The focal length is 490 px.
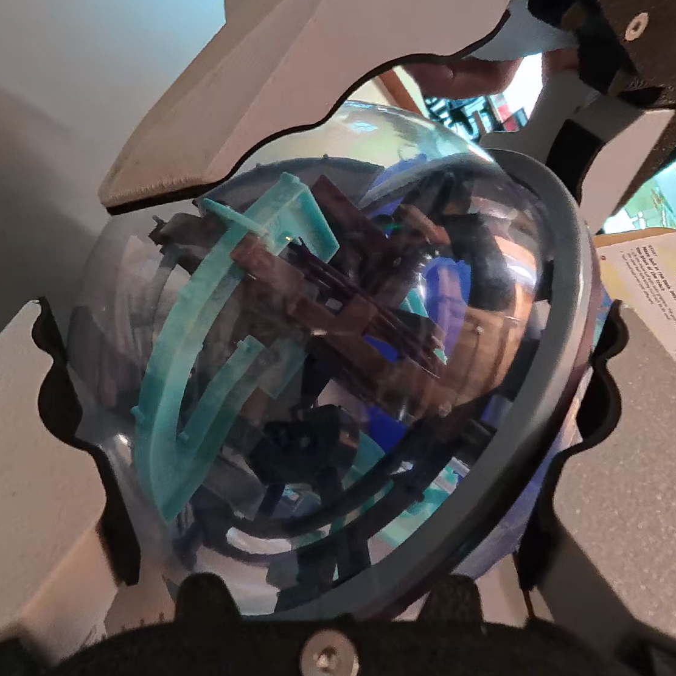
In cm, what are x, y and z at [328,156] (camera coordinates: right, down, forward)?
(-0.2, -4.4, 11.7)

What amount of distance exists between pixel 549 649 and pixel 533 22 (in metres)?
0.135

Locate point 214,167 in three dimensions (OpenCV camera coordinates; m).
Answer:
(-0.025, -0.035, 0.098)

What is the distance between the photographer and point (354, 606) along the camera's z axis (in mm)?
94

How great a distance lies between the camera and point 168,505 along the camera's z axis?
10.4cm

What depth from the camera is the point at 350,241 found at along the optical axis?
0.108 meters

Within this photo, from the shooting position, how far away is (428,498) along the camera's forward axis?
0.320 ft

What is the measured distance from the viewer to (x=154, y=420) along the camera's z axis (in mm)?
102

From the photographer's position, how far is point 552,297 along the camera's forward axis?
104 millimetres

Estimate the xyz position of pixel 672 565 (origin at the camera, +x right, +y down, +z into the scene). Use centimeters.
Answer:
(4.2, 2.9, 6.4)

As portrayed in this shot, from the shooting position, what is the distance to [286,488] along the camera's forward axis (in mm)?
102

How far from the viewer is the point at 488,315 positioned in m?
0.105

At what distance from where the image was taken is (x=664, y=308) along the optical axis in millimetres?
531

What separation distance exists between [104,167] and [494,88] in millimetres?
176
